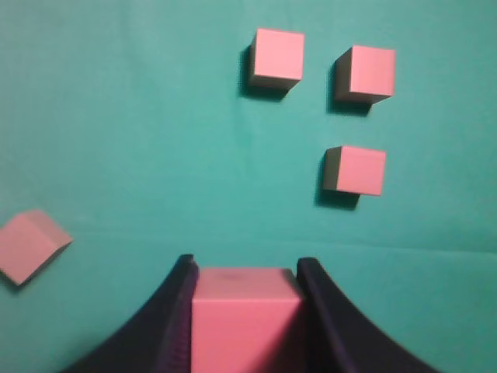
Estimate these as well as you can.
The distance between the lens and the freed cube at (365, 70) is 0.241 meters.
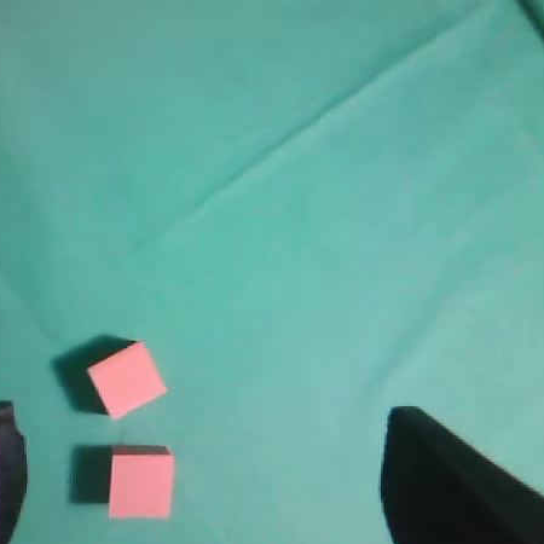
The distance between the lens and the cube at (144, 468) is 0.304 meters.
